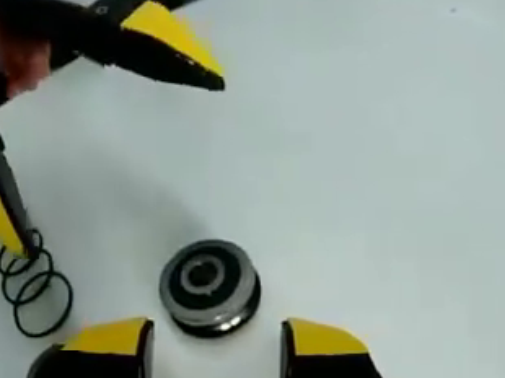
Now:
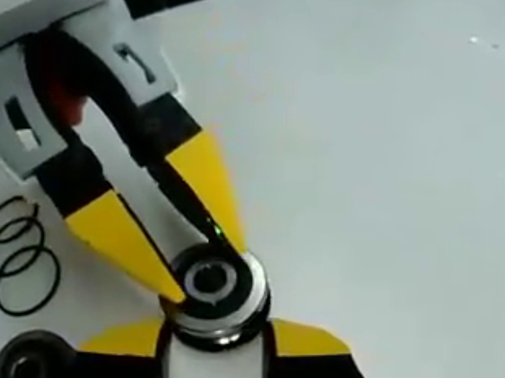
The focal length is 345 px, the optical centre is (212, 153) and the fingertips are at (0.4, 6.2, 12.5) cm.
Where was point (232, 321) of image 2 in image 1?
[225, 309]
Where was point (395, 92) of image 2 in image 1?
[361, 72]
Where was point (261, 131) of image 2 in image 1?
[235, 133]
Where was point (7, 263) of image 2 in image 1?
[22, 291]
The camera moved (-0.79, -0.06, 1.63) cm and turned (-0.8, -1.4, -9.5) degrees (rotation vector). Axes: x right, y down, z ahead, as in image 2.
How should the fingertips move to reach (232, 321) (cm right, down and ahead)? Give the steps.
Same point in image 1: (225, 309)
Lens distortion: too large to triangulate
Depth by eye ≈ 10.8 cm
Right of the camera ≈ 0.7 cm
Down from the camera ≈ 5.8 cm
Offset = (right, down, depth) - fingertips = (0.7, 5.8, 10.8) - (0.4, 6.2, 12.5) = (0.3, -0.4, -1.7) cm
Would the fingertips close on that exact spot? yes
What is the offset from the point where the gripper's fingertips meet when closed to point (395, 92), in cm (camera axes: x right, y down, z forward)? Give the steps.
Same point in image 1: (361, 72)
Lens distortion: too large to triangulate
Depth by eye ≈ 24.5 cm
Right of the camera ≈ 14.6 cm
Down from the camera ≈ -4.9 cm
Offset = (right, down, depth) - fingertips = (14.6, -4.9, 24.5) - (0.4, 6.2, 12.5) = (14.2, -11.1, 12.0) cm
Would the fingertips close on that exact spot? no
